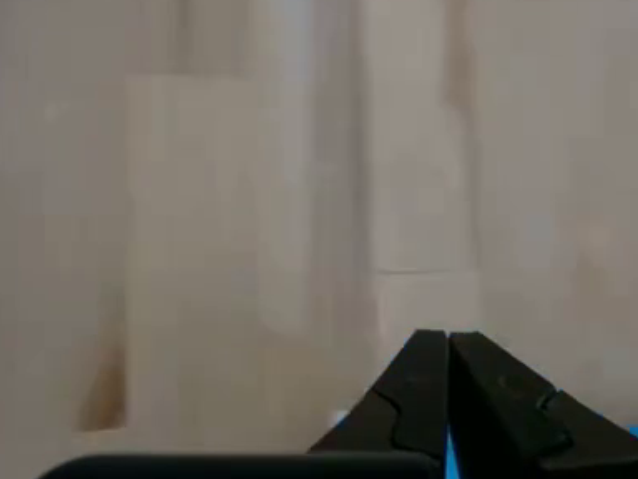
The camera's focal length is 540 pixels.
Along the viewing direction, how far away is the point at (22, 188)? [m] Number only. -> 0.204
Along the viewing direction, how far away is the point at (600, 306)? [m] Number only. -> 0.246
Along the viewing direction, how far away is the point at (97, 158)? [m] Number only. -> 0.210
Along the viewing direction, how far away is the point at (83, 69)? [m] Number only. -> 0.214
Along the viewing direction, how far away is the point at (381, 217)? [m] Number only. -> 0.229
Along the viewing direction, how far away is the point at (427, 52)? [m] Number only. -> 0.245
